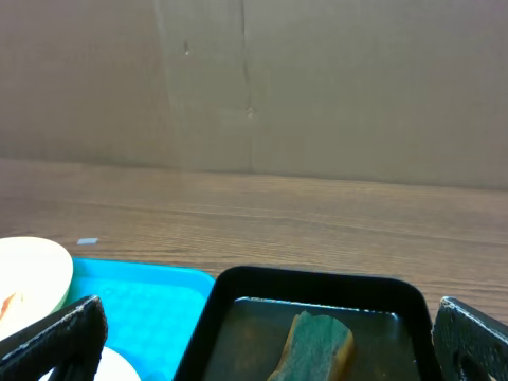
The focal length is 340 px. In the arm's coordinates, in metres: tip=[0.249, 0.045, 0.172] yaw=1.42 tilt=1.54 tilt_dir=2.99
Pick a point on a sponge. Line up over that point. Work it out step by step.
Sponge: pixel (315, 341)
Where the gripper would land: below the image
Error right in the image ~ 0.033 m
Error up in the image ~ 0.115 m
Image right, in the arm's axes = (cos(yaw), sin(yaw)) = (cos(1.42), sin(1.42)) = (0.150, 0.989)
Image up, in the arm's axes = (-sin(yaw), cos(yaw)) = (-0.989, 0.150)
Move = error right * image right + error up * image up = 0.033 * (0.150, 0.989) + 0.115 * (-0.989, 0.150) = (-0.109, 0.050) m
Goal = tip + move = (0.249, 0.045) + (-0.109, 0.050) = (0.140, 0.095) m
Distance to move = sqrt((-0.109)**2 + 0.050**2) = 0.120 m
Lined up before the move (within 0.02 m)? 0.120 >= 0.02, so no
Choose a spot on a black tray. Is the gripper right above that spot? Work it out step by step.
Black tray: pixel (249, 285)
Where the gripper would land: below the image
Error right in the image ~ -0.024 m
Error up in the image ~ 0.195 m
Image right, in the arm's axes = (cos(yaw), sin(yaw)) = (cos(1.42), sin(1.42)) = (0.150, 0.989)
Image up, in the arm's axes = (-sin(yaw), cos(yaw)) = (-0.989, 0.150)
Move = error right * image right + error up * image up = -0.024 * (0.150, 0.989) + 0.195 * (-0.989, 0.150) = (-0.196, 0.006) m
Goal = tip + move = (0.249, 0.045) + (-0.196, 0.006) = (0.053, 0.051) m
Distance to move = sqrt((-0.196)**2 + 0.006**2) = 0.196 m
Lined up (within 0.02 m)? 0.196 >= 0.02, so no
